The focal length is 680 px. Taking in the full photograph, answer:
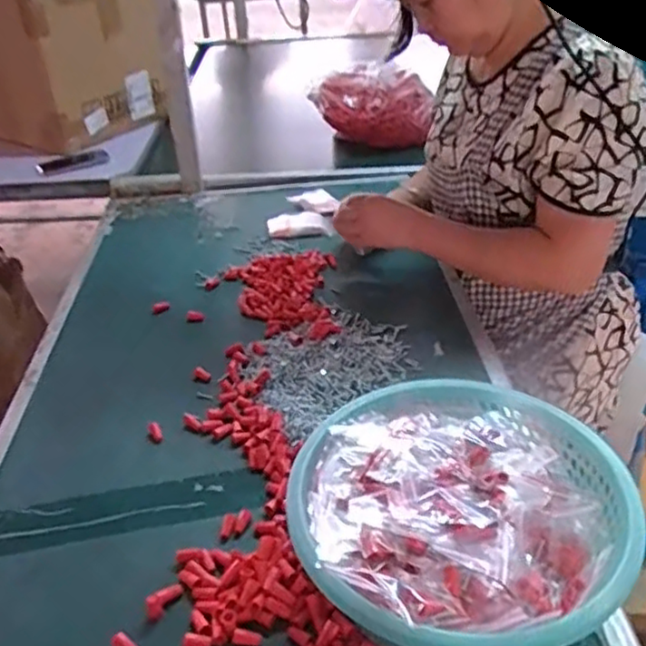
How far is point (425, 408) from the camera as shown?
65.8 cm

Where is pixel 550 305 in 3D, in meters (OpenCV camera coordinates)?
(0.333, -0.026, 0.993)

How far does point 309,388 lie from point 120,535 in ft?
0.881

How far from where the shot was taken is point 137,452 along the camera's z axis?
29.18 inches

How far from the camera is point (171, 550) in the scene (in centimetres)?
62.3

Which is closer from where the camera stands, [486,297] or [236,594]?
[236,594]

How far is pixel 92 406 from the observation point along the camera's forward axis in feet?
2.643

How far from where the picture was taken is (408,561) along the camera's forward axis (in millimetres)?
508

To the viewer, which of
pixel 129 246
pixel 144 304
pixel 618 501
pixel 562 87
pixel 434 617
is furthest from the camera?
pixel 129 246

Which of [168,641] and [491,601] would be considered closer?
[491,601]

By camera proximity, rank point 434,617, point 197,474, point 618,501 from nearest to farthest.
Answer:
point 434,617, point 618,501, point 197,474

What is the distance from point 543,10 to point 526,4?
0.078ft

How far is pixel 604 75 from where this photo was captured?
83.3 centimetres

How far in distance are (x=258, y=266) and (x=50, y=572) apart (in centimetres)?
56.3

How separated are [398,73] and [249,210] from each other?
1.619ft

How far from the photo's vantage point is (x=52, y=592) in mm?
591

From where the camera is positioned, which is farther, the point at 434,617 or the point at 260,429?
the point at 260,429

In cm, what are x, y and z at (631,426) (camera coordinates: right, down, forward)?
(51.6, 17.4, 113.4)

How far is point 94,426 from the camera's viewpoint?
30.33 inches

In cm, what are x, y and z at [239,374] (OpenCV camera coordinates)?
(-10.4, 6.4, 84.2)

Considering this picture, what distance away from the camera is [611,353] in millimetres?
1010

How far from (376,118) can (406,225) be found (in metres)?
0.631

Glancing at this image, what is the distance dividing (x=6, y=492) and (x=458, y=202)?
0.697 metres
